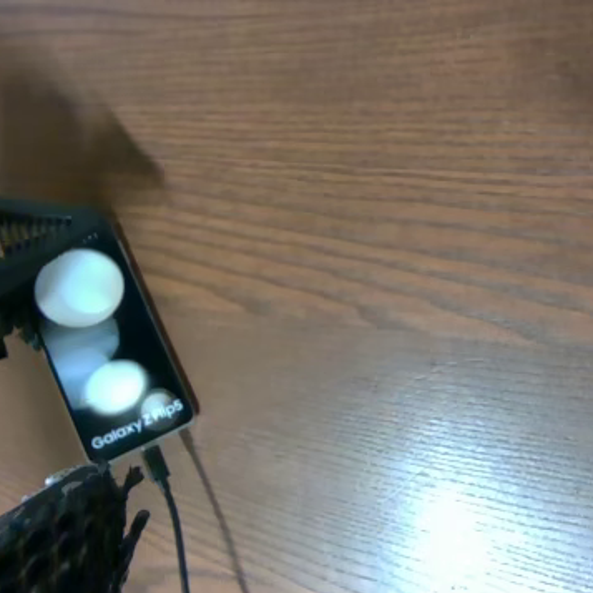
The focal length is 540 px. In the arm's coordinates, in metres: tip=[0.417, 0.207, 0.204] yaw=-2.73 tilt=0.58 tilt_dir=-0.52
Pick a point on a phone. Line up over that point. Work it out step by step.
Phone: at (132, 404)
Where the gripper would land: (515, 371)
Error right in the picture ~ -0.234 m
Error up in the picture ~ -0.030 m
Picture right, in the arm's axes = (cos(yaw), sin(yaw)) = (cos(-2.73), sin(-2.73)) = (-0.916, -0.400)
Picture up, in the arm's axes = (-sin(yaw), cos(yaw)) = (0.400, -0.916)
Move = error right * picture right + error up * picture up = -0.234 * (-0.916, -0.400) + (-0.030) * (0.400, -0.916) = (0.202, 0.121) m
New position = tip + move = (0.417, 0.207) + (0.202, 0.121) = (0.619, 0.328) m
Length of the move = sqrt(0.202**2 + 0.121**2) = 0.235 m
Already lined up (within 0.02 m)? 0.235 >= 0.02, so no
